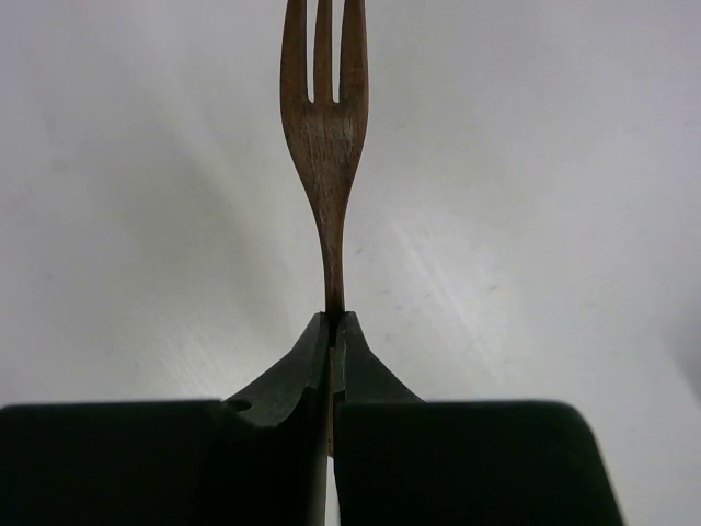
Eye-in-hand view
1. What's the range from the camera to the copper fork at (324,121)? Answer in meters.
0.115
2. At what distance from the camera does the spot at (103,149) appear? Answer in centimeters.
23.9
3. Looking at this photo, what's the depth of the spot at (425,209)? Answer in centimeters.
26.2
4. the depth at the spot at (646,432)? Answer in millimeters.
299
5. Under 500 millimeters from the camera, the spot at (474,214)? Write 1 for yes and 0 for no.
1
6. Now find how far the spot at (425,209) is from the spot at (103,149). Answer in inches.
7.4
